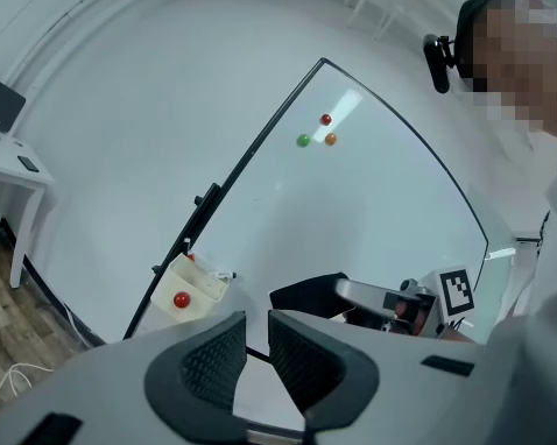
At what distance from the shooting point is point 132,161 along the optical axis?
36.3 cm

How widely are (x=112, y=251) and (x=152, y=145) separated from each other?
0.31 metres

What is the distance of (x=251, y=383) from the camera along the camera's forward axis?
39.2cm

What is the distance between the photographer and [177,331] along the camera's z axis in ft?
0.22

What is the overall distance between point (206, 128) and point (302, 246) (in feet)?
1.28

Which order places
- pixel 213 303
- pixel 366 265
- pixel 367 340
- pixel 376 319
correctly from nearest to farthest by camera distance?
1. pixel 367 340
2. pixel 376 319
3. pixel 213 303
4. pixel 366 265

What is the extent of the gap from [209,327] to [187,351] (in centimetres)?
2.3

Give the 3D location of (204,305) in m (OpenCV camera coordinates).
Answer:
(-0.135, 0.157, 0.289)

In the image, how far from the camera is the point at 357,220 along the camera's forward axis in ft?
1.53

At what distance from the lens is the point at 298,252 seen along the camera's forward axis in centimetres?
43.1

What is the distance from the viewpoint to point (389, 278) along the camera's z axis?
482 millimetres

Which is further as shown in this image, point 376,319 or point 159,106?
point 159,106

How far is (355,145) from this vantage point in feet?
1.57

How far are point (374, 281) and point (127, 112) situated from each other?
2.897ft

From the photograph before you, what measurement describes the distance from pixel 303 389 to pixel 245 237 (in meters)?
0.35

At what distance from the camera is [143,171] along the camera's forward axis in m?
0.37

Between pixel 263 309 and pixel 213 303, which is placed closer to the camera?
pixel 213 303

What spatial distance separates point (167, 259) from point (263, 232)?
9.61 inches

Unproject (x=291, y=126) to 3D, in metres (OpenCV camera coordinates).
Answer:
(0.041, -0.258, 0.446)

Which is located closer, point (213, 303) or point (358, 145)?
point (213, 303)

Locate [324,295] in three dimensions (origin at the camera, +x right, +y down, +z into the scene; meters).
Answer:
(0.060, 0.092, 0.215)

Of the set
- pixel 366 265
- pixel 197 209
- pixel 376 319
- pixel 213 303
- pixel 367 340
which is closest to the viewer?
pixel 367 340

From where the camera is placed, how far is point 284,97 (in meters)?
0.45
